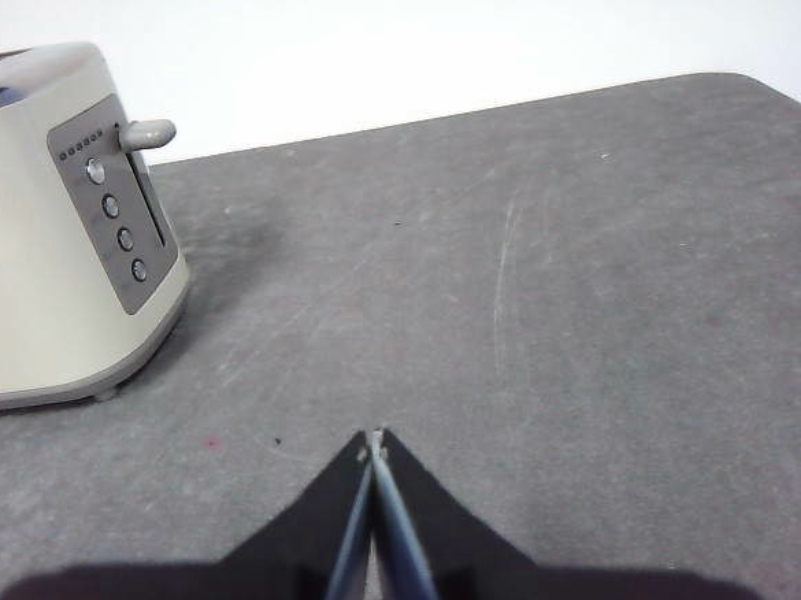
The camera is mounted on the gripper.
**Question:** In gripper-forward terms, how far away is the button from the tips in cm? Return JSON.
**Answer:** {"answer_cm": 24.5}

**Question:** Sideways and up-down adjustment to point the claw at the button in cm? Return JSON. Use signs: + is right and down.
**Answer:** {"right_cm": -15.3, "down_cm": -2.8}

